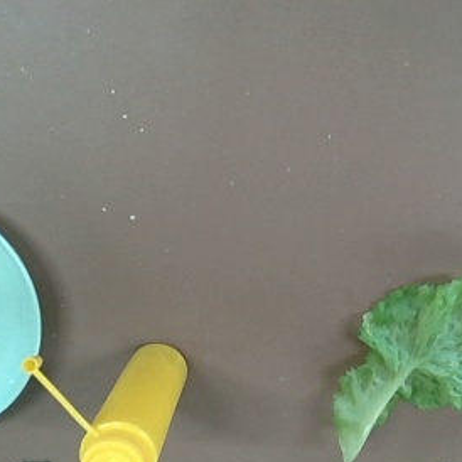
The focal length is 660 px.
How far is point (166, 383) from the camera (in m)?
0.465
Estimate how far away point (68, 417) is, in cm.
54.0
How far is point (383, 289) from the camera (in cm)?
52.0
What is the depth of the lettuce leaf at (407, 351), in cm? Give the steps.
Physical span ≈ 10.0 cm
Opposite edges: (383, 299), (432, 406)
Span in pixels = √((432 - 383)² + (406 - 299)²) = 118 px
Depth = focal length · physical span / span in pixels = 660 · 10.0 / 118 = 55.9 cm
